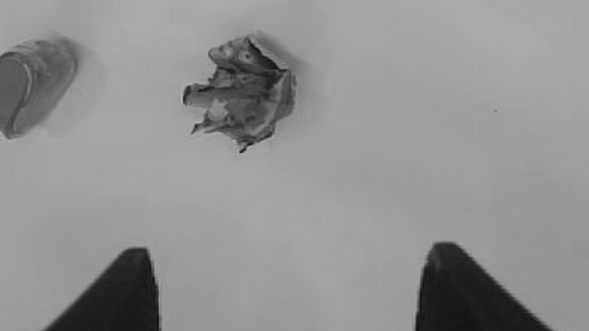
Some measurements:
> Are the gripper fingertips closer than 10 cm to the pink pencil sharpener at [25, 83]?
Nope.
